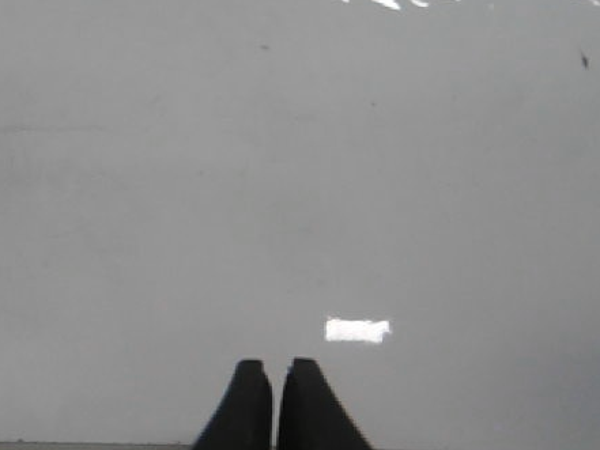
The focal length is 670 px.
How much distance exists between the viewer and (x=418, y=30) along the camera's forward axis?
0.171 metres

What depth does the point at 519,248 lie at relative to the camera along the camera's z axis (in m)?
0.167

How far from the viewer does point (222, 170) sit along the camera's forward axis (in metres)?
0.168

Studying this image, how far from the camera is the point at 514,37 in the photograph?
0.559 ft

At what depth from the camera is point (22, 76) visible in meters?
0.169

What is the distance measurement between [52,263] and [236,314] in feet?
0.156

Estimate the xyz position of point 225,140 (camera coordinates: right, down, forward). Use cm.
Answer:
(-1.9, -2.1, 16.8)

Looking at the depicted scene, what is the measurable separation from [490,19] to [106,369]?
0.423 feet

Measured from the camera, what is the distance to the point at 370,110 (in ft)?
0.555

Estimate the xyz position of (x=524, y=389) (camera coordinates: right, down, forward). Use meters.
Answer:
(0.054, 0.039, 0.165)

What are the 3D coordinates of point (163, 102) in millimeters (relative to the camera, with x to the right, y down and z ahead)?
(-35, -31, 169)

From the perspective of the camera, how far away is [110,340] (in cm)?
16.4

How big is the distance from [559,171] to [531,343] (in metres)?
0.042

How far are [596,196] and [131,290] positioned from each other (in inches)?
4.58

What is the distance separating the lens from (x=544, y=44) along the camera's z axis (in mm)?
170

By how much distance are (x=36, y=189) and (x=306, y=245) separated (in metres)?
0.069

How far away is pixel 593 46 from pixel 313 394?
0.122m

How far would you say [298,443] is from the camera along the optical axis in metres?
0.087
